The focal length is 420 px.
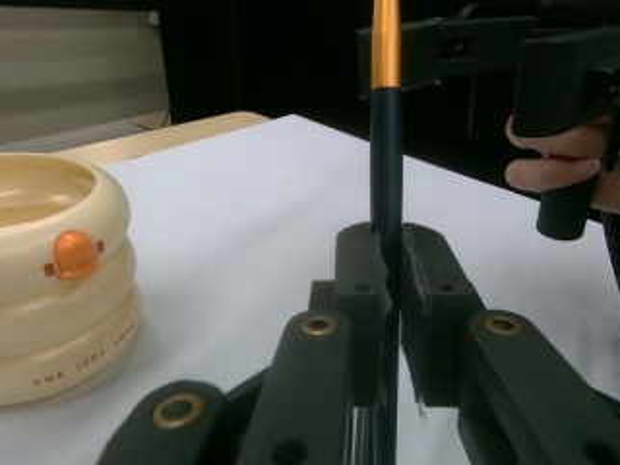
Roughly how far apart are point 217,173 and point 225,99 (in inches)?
45.78

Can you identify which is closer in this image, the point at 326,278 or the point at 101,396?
the point at 101,396

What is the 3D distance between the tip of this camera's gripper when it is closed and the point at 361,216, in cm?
31.3

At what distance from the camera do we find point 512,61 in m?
0.172

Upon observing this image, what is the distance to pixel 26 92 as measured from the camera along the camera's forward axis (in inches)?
55.08

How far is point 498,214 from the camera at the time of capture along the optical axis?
454 millimetres

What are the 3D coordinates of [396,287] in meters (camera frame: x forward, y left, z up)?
(0.091, -0.019, -0.012)

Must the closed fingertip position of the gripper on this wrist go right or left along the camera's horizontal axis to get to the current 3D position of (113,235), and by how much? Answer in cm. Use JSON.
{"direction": "left", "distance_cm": 11.4}

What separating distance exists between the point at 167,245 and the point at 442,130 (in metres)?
0.826

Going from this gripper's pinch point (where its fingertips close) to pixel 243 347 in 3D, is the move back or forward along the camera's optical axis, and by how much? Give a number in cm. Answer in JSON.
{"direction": "forward", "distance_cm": 15.4}

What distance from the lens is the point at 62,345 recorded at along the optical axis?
21.3cm

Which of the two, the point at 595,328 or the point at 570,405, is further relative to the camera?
the point at 595,328

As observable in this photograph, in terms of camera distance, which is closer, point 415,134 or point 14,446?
point 14,446

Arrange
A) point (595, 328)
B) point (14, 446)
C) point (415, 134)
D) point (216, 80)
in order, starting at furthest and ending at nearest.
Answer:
point (216, 80) → point (415, 134) → point (595, 328) → point (14, 446)

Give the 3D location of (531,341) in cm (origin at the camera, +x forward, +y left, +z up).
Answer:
(6.2, -3.5, -1.7)

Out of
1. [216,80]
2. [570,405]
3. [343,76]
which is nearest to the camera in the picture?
[570,405]

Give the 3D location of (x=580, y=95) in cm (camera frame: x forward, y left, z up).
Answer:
(10.7, -7.3, 3.7)

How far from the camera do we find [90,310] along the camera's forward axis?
214mm

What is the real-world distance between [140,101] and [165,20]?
0.562m

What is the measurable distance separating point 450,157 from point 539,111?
960 mm

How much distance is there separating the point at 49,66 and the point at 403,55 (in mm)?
1601

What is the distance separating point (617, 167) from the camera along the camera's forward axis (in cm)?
21.4

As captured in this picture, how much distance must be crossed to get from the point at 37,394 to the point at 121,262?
72 mm

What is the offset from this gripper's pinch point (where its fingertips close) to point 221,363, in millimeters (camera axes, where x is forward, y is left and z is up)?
(143, 72, -70)

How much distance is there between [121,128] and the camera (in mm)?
1723

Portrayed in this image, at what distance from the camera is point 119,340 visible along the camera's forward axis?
23.9cm

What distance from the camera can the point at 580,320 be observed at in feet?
1.040
